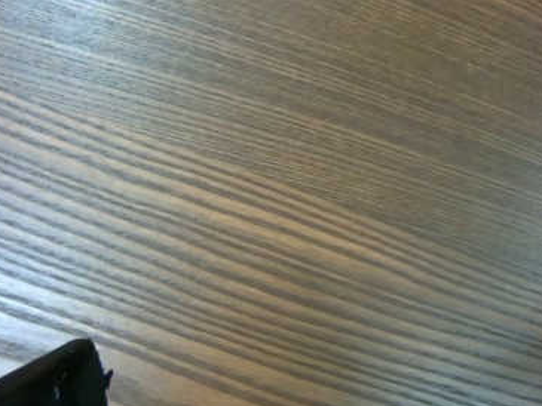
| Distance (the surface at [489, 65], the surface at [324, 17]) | 85 millimeters |
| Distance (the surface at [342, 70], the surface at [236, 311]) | 131 millimeters |
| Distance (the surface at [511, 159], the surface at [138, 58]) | 188 millimeters |
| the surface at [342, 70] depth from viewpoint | 227 millimeters |
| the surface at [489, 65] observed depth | 224 millimeters |
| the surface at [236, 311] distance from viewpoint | 251 millimeters |
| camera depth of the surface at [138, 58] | 228 millimeters |
